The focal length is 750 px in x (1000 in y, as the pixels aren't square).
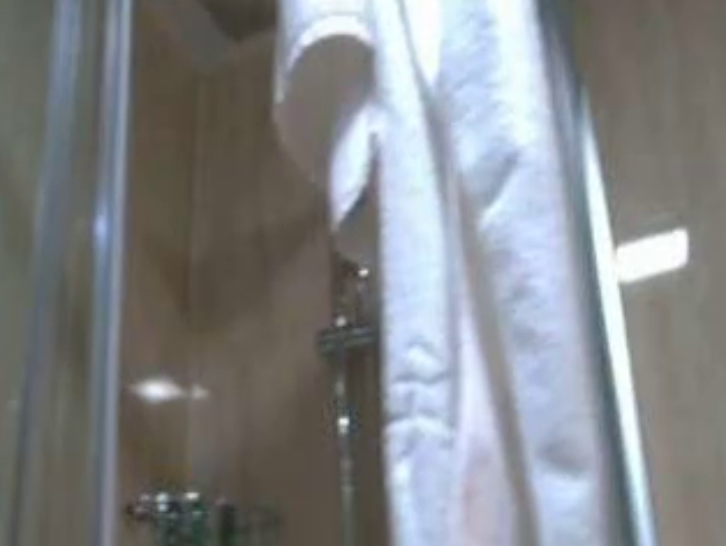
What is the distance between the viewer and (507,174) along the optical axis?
21.98 inches

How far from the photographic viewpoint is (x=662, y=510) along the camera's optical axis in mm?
1159

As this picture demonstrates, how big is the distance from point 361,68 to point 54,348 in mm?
327

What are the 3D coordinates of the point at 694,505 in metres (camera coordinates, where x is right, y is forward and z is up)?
(0.491, 1.145, -0.261)

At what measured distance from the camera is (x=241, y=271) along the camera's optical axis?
62.58 inches

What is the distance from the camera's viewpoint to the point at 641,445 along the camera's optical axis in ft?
3.805

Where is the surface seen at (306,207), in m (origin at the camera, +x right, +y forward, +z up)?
(-0.124, 1.570, 0.101)

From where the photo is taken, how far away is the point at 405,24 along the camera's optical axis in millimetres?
684

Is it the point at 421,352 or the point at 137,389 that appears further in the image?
the point at 137,389

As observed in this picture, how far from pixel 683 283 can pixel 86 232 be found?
97.4cm

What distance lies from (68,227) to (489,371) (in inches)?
15.21

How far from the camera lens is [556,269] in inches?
20.72

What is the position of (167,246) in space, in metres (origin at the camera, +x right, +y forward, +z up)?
(-0.412, 1.553, 0.042)

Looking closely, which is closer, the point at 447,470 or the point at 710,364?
the point at 447,470

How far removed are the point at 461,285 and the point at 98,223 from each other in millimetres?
328

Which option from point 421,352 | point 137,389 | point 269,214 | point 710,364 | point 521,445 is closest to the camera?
point 521,445

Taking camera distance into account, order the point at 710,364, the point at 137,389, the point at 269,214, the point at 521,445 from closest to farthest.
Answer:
the point at 521,445 < the point at 710,364 < the point at 137,389 < the point at 269,214

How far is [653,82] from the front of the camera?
141.0 centimetres

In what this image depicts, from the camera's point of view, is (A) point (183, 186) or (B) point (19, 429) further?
(A) point (183, 186)

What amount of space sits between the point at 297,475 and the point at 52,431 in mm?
828

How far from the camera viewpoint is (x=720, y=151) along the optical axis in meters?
1.323

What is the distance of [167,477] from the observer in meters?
1.414

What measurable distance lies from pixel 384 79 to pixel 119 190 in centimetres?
24.9
